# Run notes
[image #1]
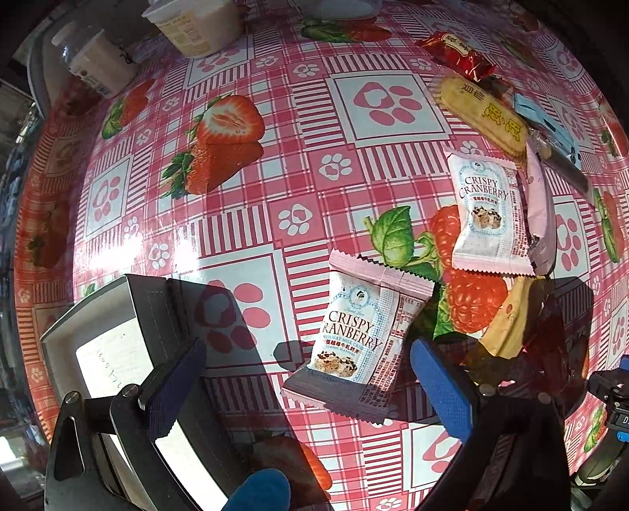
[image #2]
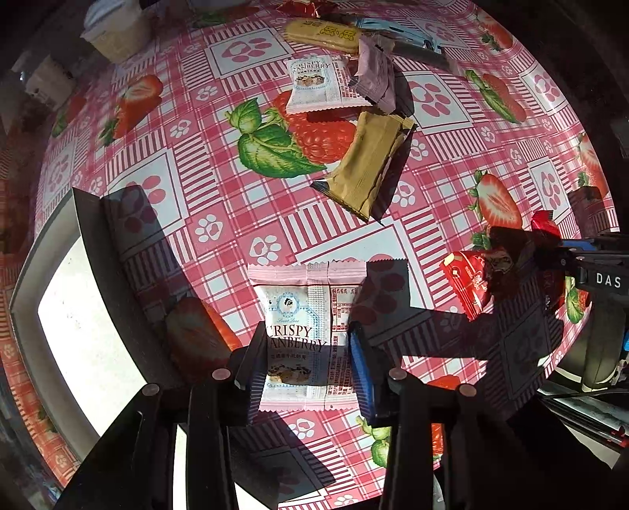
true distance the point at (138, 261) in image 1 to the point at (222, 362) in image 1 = 106 mm
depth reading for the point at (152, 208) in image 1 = 165 mm
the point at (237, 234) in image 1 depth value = 154 mm
